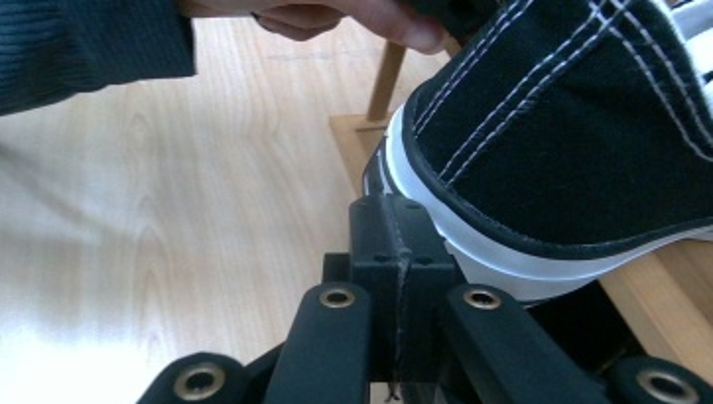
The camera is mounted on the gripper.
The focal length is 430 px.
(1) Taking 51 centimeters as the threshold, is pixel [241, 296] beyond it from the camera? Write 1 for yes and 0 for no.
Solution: 0
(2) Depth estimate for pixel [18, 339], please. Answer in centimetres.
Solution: The camera is 26.4 centimeters from pixel [18, 339].
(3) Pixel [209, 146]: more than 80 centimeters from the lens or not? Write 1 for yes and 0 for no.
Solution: 0
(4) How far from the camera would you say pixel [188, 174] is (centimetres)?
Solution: Approximately 36.4 centimeters.
